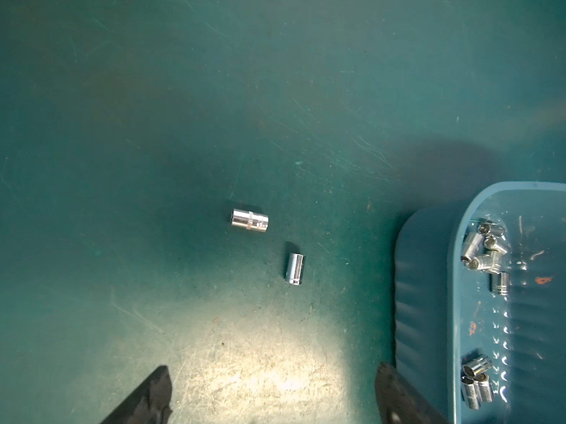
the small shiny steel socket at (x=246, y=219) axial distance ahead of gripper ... 85 millimeters
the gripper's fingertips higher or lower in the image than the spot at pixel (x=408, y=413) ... Higher
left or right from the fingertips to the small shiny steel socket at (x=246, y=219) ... Left
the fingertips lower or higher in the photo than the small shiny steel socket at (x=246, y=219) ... Lower
